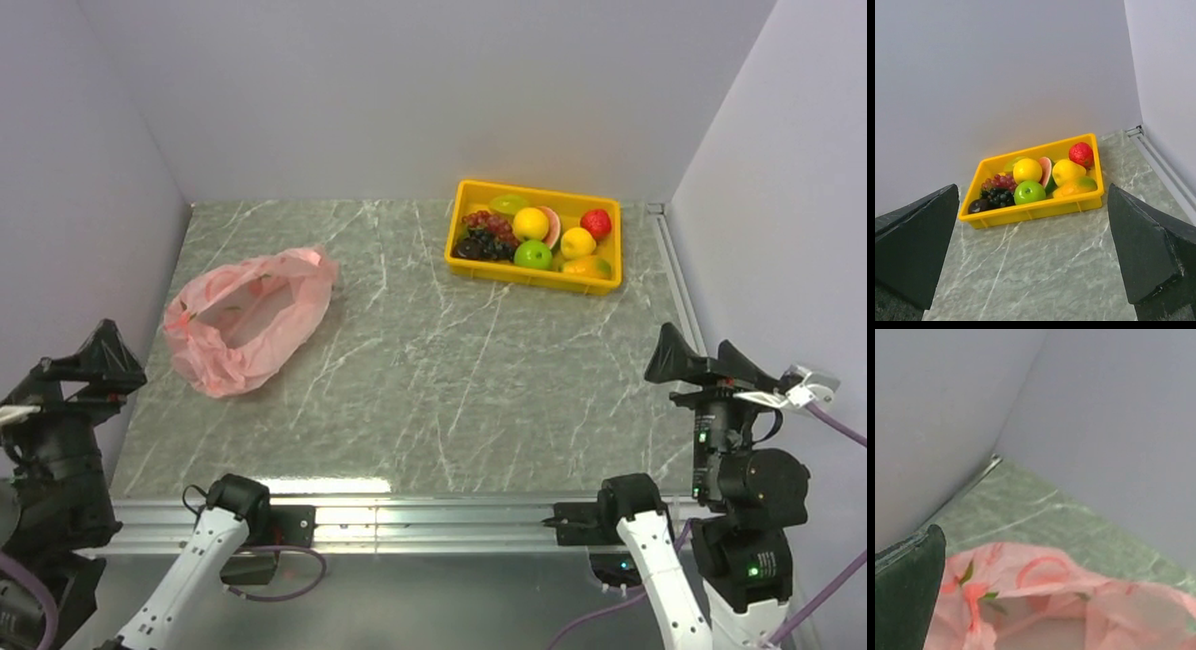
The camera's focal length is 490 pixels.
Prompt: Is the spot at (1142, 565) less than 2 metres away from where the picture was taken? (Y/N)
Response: Y

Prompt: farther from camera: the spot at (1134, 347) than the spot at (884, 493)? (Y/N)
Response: Y

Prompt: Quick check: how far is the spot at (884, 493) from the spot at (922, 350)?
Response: approximately 0.186 metres

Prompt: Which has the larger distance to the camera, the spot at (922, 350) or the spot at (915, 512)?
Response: the spot at (915, 512)

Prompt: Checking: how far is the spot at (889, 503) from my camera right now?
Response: approximately 0.615 metres

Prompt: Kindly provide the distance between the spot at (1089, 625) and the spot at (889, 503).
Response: approximately 0.318 metres

